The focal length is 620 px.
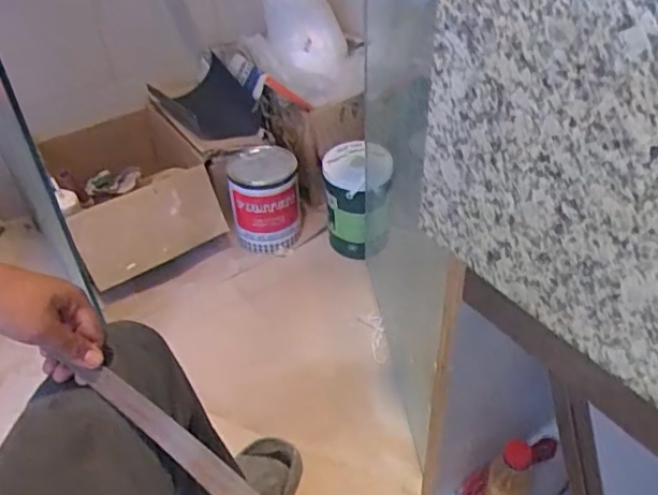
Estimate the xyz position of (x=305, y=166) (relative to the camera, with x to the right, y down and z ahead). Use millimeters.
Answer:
(-59, -202, 1570)

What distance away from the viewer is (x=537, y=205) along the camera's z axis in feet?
1.299

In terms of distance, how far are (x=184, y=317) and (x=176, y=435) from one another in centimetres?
85.6

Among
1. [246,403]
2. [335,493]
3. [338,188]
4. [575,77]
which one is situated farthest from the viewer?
[338,188]

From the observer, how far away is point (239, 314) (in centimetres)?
138.4

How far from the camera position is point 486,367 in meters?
0.781

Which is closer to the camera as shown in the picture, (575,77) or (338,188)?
(575,77)

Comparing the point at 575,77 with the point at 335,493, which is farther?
the point at 335,493

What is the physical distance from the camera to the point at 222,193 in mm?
1507

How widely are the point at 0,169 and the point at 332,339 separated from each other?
0.912 m

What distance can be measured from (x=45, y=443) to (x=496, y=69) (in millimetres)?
470

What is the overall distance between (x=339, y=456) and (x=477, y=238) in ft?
2.508

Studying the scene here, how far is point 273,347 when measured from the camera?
1.307 m

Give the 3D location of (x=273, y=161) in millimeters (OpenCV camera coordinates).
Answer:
(-136, -208, 1520)

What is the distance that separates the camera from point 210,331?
52.69 inches

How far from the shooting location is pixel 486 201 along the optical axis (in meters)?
0.434

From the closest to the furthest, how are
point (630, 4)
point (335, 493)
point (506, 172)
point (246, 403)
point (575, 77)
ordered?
point (630, 4)
point (575, 77)
point (506, 172)
point (335, 493)
point (246, 403)

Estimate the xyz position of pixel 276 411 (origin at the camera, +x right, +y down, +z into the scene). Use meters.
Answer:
(-0.101, 0.314, 1.185)

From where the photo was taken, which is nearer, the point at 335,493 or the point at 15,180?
the point at 335,493

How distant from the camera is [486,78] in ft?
1.268

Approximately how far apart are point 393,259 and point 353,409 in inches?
19.18

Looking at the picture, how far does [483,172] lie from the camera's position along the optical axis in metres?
0.425

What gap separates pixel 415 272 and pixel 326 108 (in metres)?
0.457
